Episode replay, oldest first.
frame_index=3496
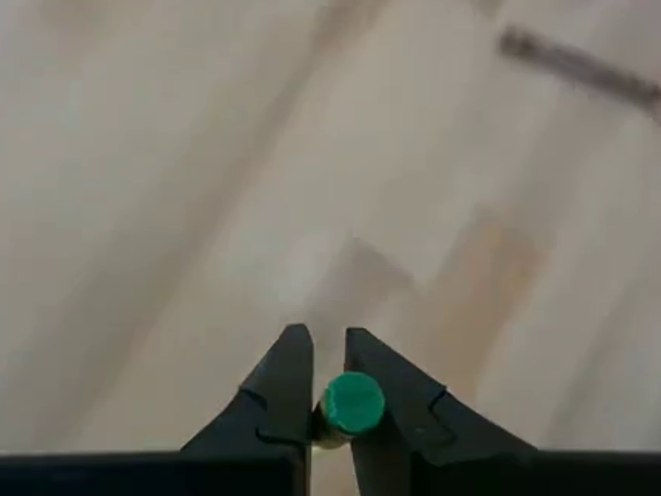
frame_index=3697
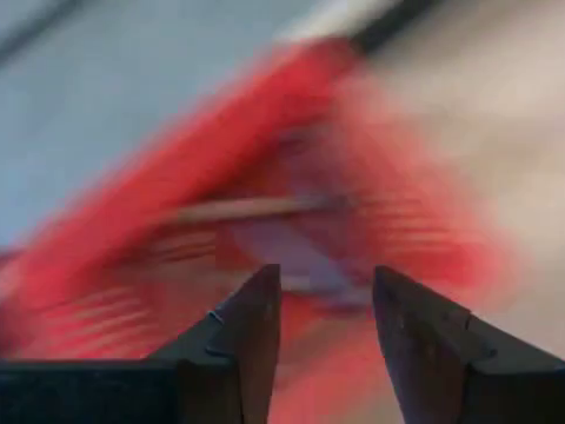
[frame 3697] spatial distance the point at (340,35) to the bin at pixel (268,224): 0.10 m
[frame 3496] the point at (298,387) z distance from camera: 0.08 m
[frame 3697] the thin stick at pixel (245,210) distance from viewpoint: 0.19 m
